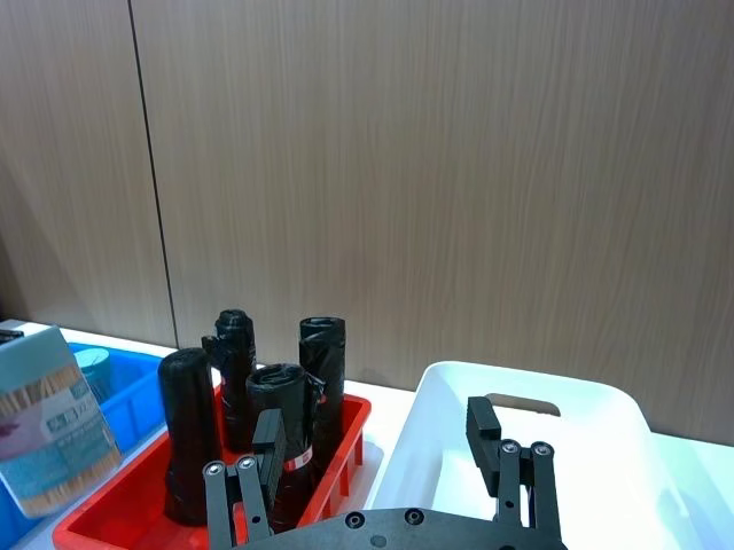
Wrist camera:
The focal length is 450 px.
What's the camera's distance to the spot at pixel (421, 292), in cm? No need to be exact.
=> About 59 cm.
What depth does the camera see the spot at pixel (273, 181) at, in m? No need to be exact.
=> Maybe 0.61 m.
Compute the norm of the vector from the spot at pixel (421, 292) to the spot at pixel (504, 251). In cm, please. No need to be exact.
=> It's about 12 cm.
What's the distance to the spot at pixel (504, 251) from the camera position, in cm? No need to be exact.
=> Maybe 54 cm.
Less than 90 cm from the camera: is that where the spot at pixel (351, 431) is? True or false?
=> True
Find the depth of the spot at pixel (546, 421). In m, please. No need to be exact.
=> Maybe 0.47 m.
